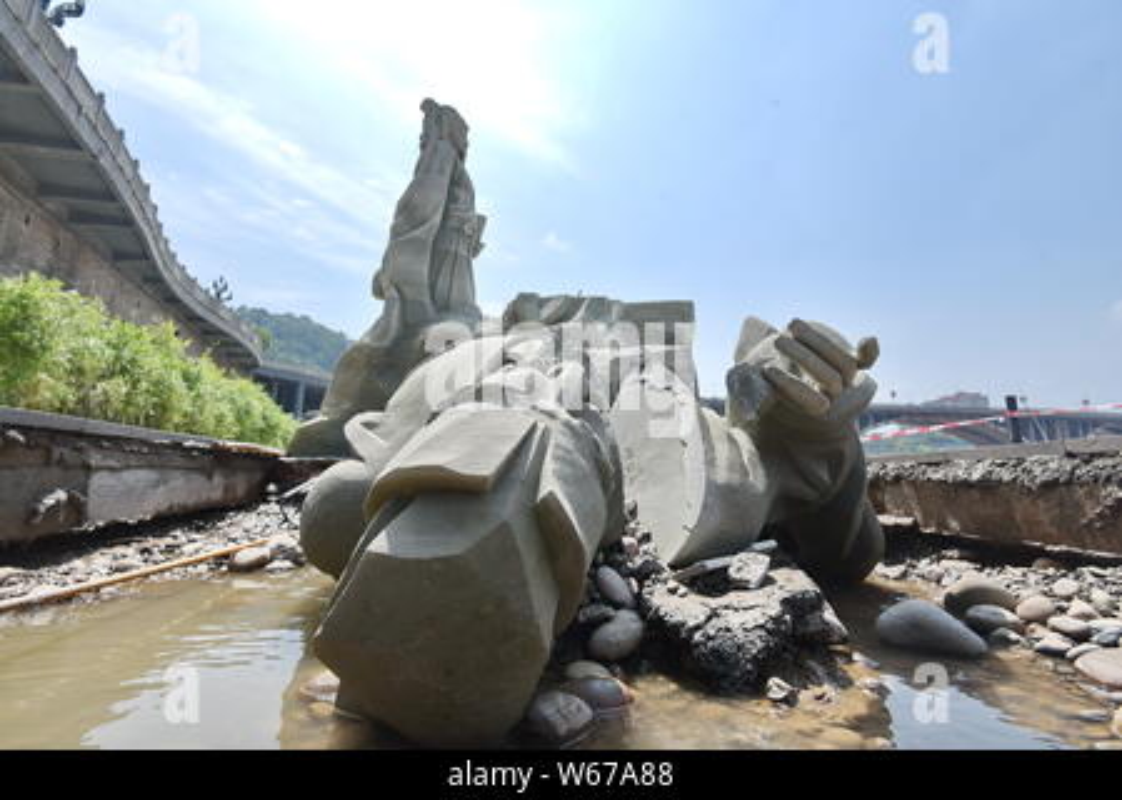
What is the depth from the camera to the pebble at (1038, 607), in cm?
287.5
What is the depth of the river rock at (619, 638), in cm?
212.3
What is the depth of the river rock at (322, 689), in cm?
171.2
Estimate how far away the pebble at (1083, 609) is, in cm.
281.9
